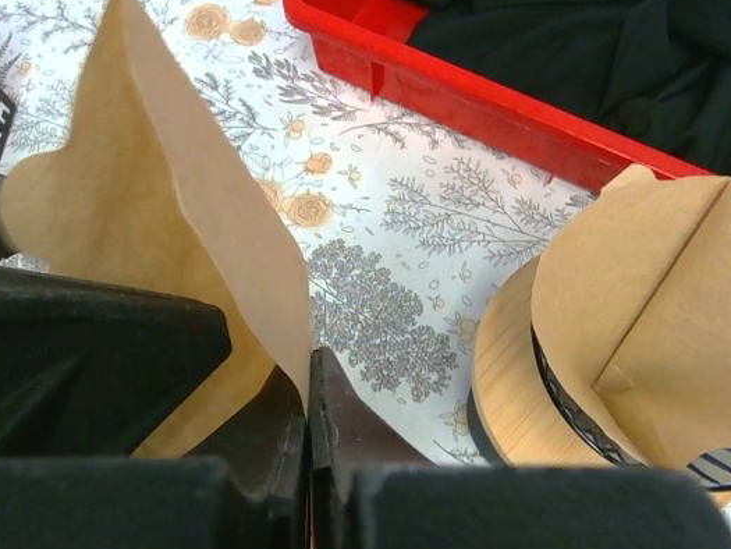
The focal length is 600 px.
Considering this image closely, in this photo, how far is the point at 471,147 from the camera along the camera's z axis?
0.458m

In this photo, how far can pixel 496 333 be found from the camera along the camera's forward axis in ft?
0.856

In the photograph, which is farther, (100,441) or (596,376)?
(596,376)

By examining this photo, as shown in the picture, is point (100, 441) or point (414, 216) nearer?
point (100, 441)

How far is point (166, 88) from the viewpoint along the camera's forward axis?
10.6 centimetres

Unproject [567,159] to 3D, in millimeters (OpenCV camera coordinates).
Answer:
(134, -77, 417)

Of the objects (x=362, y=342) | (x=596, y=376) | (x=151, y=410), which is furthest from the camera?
(x=362, y=342)

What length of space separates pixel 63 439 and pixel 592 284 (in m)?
0.193

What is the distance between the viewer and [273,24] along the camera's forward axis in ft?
1.657

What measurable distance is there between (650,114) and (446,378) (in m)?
0.207

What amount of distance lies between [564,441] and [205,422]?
0.170 m

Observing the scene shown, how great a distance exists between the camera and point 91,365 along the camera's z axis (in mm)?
89

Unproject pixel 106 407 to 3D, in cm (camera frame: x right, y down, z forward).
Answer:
(-4.3, 2.2, 9.5)

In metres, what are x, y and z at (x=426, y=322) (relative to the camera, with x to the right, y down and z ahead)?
(0.040, 0.033, 0.412)

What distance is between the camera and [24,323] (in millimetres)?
75

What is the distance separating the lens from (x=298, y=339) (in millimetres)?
117

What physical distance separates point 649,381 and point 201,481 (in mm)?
255

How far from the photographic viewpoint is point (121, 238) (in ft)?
0.374

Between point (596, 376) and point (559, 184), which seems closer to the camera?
point (596, 376)

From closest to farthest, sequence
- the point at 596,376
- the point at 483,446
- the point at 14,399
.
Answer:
the point at 14,399 < the point at 596,376 < the point at 483,446

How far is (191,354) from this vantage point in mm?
107

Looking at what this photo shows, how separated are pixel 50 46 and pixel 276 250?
0.502 meters

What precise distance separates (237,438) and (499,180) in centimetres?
39.1
